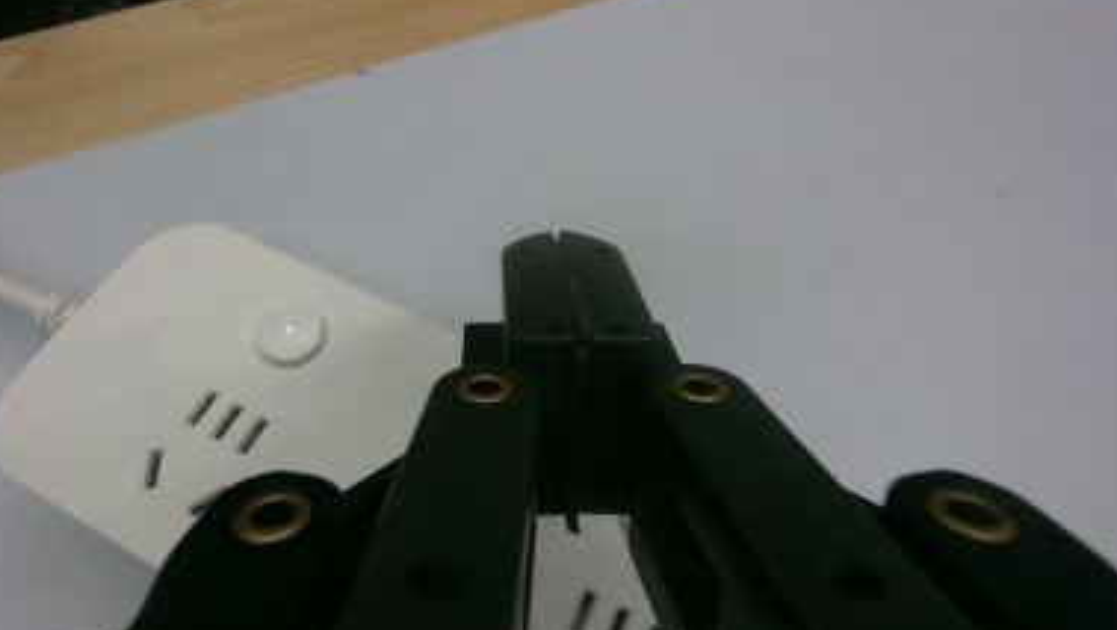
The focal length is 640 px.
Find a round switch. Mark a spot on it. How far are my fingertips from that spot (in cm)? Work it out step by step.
Where the fingertips would meet: pixel (539, 288), depth ≈ 10.8 cm
Round switch: pixel (291, 329), depth ≈ 13.7 cm
Forward = object depth - fingertip depth = 13.7 - 10.8 = 2.9 cm
Right of the fingertips ≈ -5.2 cm
Down from the fingertips ≈ 0.7 cm
Total distance = √(forward² + right² + down²) = √(2.9² + (-5.2)² + 0.7²) = 6.0 cm
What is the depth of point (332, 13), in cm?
27.2
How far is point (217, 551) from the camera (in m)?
0.056
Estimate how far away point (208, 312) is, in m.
0.141
